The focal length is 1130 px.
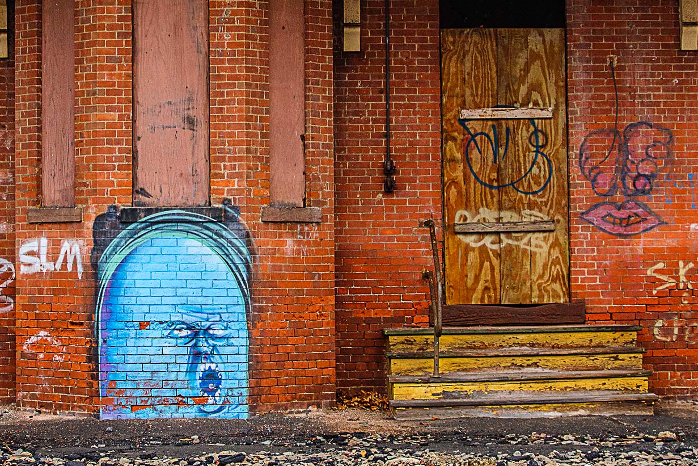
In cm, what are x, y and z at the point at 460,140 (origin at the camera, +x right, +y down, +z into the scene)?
(102, -85, 1042)

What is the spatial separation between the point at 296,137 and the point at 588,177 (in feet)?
8.95

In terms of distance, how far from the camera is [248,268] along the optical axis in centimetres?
946

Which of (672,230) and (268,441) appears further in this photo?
(672,230)

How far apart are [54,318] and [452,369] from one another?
3.44m

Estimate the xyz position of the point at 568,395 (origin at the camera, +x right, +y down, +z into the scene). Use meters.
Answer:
(1.83, 1.35, 9.72)

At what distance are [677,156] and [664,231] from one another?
70cm

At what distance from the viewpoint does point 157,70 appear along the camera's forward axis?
31.0 feet

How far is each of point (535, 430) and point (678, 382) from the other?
2.19 metres

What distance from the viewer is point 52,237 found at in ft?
31.4

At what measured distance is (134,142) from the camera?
9.42 m

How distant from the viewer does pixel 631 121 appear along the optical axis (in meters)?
10.5

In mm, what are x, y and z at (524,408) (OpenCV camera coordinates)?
(1454, 1458, 9645)

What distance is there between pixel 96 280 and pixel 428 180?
3.12 metres

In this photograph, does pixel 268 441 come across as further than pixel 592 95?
No

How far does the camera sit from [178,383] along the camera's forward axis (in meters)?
9.32

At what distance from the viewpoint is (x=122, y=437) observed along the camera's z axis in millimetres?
8624

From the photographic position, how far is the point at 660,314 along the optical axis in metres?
10.5

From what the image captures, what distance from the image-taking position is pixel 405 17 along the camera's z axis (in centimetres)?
1025

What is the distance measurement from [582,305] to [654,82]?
2.13 meters
